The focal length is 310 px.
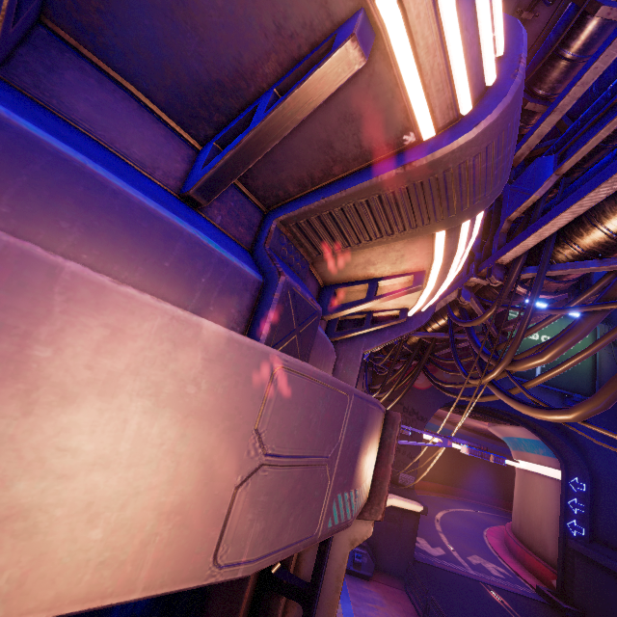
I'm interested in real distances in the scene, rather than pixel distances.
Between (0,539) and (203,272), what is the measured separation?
85 centimetres

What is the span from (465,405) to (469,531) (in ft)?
60.0

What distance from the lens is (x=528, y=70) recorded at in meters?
5.86

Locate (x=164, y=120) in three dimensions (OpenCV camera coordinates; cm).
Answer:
(-57, -74, 121)

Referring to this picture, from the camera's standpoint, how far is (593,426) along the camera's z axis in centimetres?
398

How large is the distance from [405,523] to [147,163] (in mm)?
22441

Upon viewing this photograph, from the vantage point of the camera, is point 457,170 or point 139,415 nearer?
point 139,415

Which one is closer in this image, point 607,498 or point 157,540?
point 157,540

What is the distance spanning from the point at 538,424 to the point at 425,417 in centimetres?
969

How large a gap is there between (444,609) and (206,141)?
23001mm

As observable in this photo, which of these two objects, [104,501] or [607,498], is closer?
[104,501]

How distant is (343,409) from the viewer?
4.55 ft

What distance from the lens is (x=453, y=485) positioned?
54.5 metres

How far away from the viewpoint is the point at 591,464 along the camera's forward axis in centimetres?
2186

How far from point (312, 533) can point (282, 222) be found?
1409 mm

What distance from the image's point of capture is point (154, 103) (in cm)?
117

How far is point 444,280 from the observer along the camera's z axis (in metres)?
2.49

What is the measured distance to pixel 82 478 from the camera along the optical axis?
0.64 meters

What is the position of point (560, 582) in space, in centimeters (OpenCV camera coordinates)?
(1782, 1939, 2181)

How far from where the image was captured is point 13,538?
0.56 m

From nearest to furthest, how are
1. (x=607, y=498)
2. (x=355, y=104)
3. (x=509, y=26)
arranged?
(x=355, y=104), (x=509, y=26), (x=607, y=498)

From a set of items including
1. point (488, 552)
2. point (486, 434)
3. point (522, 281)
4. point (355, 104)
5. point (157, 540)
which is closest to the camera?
point (157, 540)

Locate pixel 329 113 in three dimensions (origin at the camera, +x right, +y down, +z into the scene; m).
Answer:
(0.08, -0.75, 1.19)
